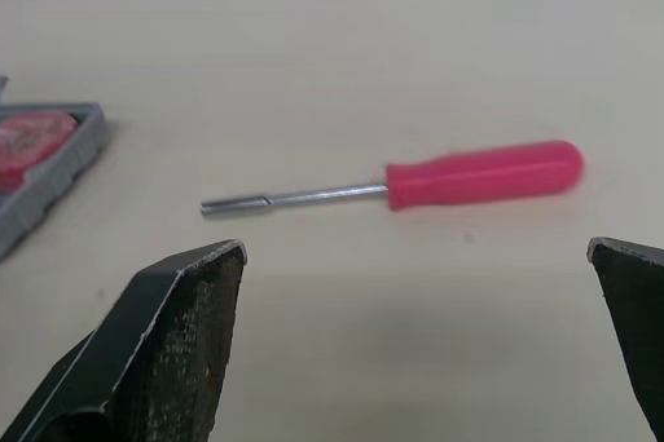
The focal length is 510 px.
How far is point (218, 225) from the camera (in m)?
0.239
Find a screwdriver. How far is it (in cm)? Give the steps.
Location: (541, 168)
Opposite edges: (202, 212), (582, 163)
Span in pixels = sqrt((582 - 202)^2 + (212 - 163)^2) = 383 px
Actual span ≈ 17.3 cm
Distance = focal length * actual span / span in pixels = 510 * 17.3 / 383 = 23.0 cm
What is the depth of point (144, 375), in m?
0.061
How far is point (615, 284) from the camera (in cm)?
9.2
